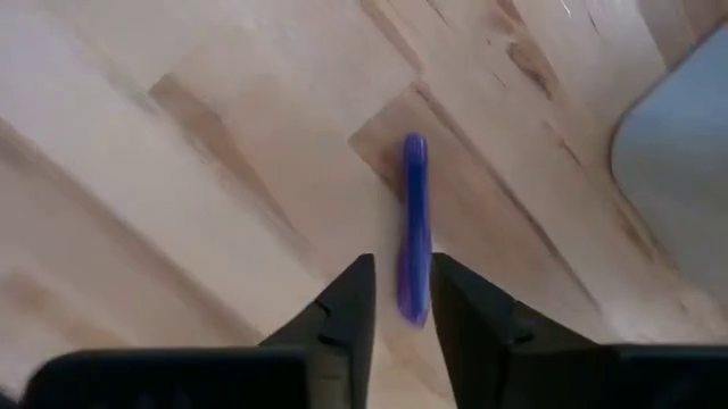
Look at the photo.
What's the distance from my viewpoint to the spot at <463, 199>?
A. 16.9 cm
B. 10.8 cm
A.
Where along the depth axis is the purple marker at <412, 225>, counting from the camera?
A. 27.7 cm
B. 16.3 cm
B.
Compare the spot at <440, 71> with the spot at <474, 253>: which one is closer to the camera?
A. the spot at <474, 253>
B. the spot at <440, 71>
B.
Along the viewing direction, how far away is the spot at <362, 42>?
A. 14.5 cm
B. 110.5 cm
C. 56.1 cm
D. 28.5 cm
A.
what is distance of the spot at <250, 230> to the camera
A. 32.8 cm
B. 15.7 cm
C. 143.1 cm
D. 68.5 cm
B.
